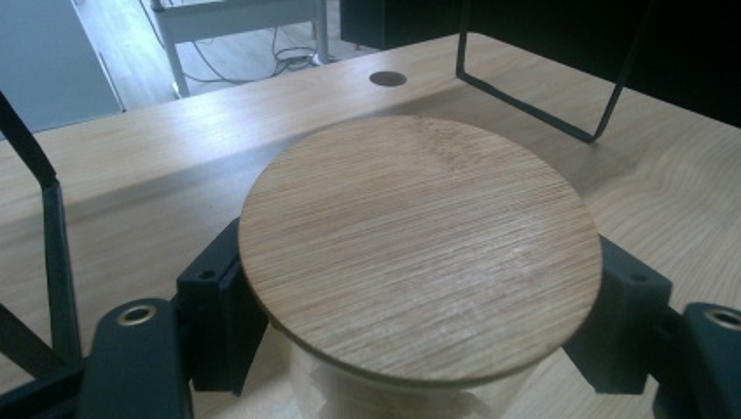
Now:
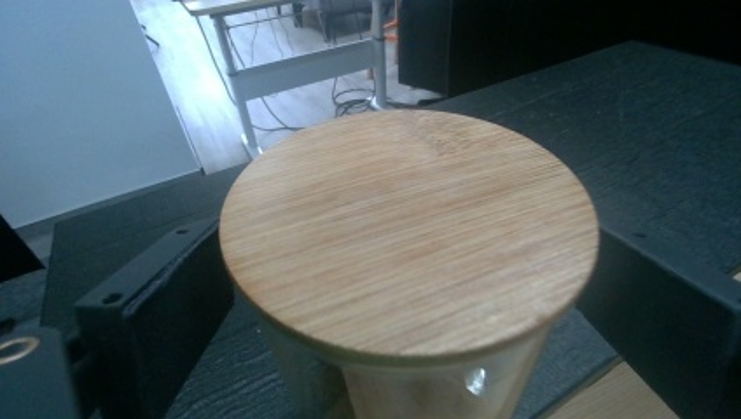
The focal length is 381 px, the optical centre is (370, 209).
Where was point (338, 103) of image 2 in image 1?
[279, 59]
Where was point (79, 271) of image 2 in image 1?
out of view
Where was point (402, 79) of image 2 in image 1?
[344, 36]
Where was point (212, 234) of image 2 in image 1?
on the gripper
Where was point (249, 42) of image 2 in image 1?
out of view
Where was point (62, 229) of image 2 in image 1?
out of view
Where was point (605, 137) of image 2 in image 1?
out of view
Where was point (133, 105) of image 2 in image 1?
[36, 27]
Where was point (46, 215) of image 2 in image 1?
out of view
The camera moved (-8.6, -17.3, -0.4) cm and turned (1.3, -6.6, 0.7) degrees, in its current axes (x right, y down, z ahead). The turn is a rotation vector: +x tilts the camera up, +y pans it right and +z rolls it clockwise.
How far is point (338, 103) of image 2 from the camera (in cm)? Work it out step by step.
In image 1: (279, 59)
Lens distortion: small
Corrected for the turn = (279, 59) rotated by (-1.3, 6.6, -0.7) degrees = (323, 73)
Parallax in y = 73 - 103 = -30 px
Pixels from centre = 73 - 209 = -136 px
Depth = (focal length * move down - pixels from centre * move ahead) / parallax = (381 * (-17.3) - (-136) * (-0.4)) / (-30) = (-6591.3 - 54.4) / (-30) = -6645.7 / (-30) = 221.5 cm
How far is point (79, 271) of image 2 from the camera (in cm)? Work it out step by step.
In image 1: out of view, so can't triangulate
Depth by eye ≈ 17.5 cm
